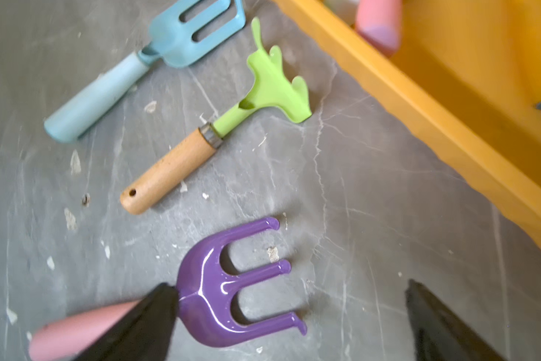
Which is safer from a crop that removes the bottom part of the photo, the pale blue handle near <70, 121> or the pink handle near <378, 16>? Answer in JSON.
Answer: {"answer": "the pink handle"}
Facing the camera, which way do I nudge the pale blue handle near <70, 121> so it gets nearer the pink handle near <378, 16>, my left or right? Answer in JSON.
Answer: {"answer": "left"}
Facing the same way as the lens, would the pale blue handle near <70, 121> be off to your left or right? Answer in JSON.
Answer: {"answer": "left"}
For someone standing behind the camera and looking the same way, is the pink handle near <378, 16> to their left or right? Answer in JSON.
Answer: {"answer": "right"}
